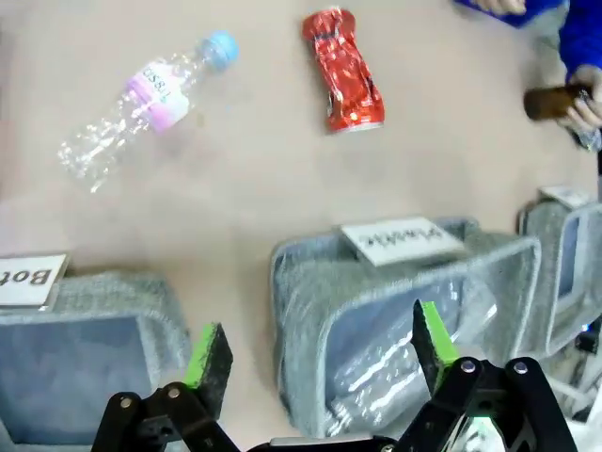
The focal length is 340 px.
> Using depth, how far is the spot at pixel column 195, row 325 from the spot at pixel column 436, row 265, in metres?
Roughly 0.228 metres.
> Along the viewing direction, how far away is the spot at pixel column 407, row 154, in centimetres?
Roughly 36.6 centimetres.
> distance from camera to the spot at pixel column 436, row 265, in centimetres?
Roughly 27.3 centimetres.
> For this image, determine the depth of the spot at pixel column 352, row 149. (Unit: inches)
Roughly 13.4 inches.
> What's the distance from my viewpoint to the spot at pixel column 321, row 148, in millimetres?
Roughly 329 millimetres.
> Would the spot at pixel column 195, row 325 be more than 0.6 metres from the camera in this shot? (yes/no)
No.
